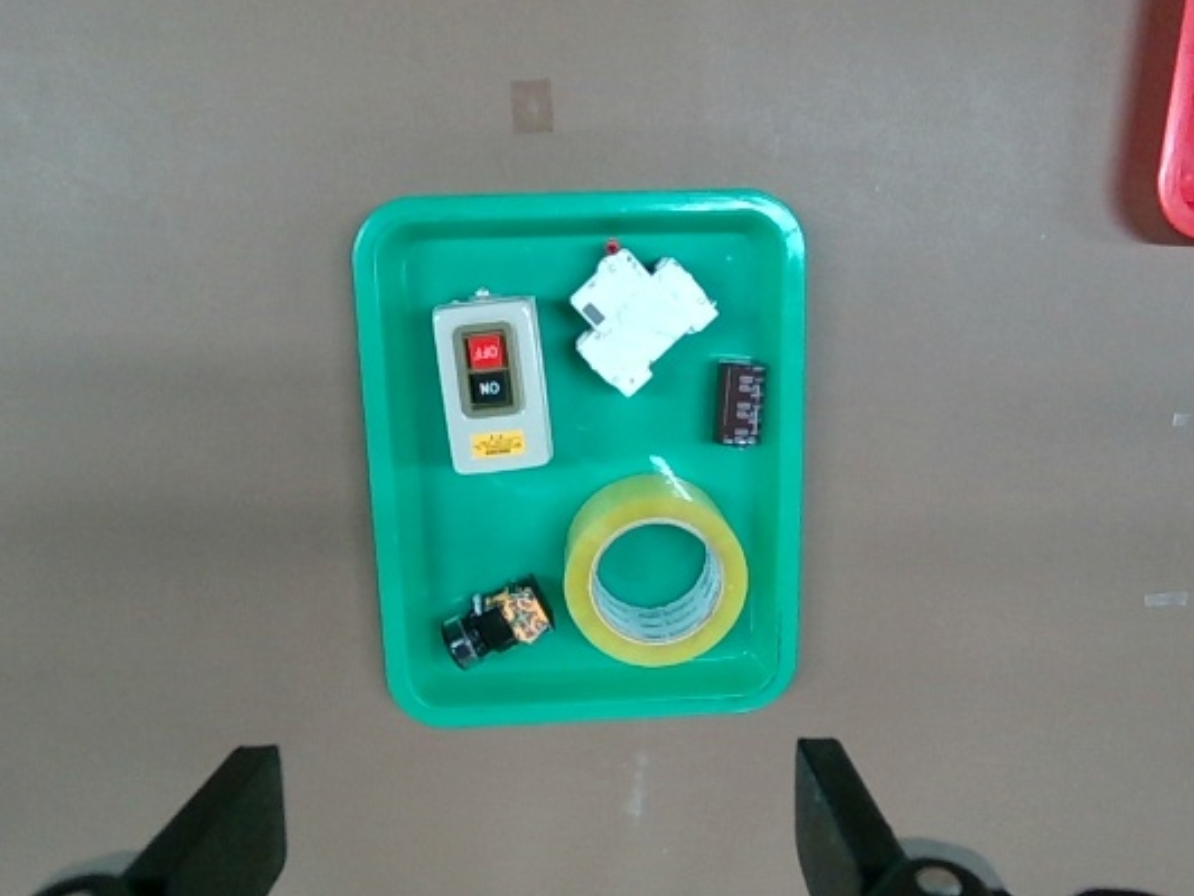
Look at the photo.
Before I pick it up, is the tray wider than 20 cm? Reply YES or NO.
YES
